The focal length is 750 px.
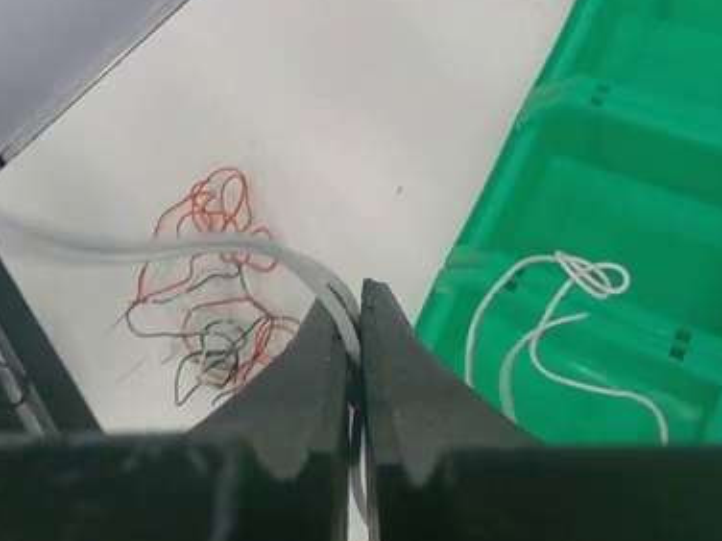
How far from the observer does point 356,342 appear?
113 mm

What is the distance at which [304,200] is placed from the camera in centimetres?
55.7

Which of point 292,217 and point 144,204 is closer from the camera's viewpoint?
point 292,217

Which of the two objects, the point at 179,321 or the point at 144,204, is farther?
the point at 144,204

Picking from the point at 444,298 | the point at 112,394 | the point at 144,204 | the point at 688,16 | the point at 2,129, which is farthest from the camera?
the point at 2,129

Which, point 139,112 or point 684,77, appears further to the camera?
point 139,112

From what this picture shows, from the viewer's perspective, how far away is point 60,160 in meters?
0.65

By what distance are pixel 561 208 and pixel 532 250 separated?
35 mm

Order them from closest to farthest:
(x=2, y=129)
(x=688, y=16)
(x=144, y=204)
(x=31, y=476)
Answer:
(x=31, y=476) < (x=688, y=16) < (x=144, y=204) < (x=2, y=129)

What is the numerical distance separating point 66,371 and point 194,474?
22.91 inches

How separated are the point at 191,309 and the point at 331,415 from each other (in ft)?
1.59

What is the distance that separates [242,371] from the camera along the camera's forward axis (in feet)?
1.73

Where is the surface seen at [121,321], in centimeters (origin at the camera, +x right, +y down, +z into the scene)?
(-18.0, 3.8, 57.0)

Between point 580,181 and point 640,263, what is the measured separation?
6.8 cm

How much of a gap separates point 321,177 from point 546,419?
23.6 centimetres

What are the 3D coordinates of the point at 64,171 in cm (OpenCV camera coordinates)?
(-25.6, -8.5, 64.0)

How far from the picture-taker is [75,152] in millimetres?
643

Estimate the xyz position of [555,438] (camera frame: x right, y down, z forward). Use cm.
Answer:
(11.5, 9.8, 44.9)

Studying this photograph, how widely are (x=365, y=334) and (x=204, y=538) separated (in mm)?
83

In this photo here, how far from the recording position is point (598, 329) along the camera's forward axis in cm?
38.7

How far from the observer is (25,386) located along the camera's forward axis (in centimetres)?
57.5

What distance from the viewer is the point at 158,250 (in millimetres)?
582

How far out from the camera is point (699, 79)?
0.49 metres
